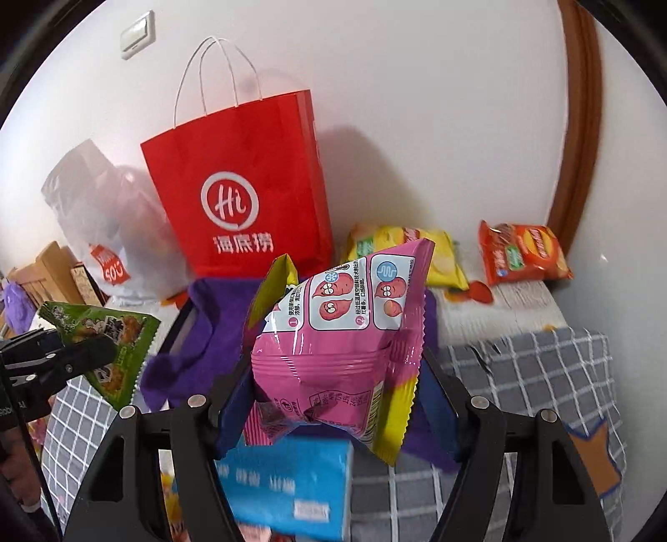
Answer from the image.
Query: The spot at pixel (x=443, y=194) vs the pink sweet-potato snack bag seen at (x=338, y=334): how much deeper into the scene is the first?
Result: About 318 mm.
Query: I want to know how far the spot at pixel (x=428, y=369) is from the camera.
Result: About 90 mm.
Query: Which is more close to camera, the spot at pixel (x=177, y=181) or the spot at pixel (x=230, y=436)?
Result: The spot at pixel (x=230, y=436).
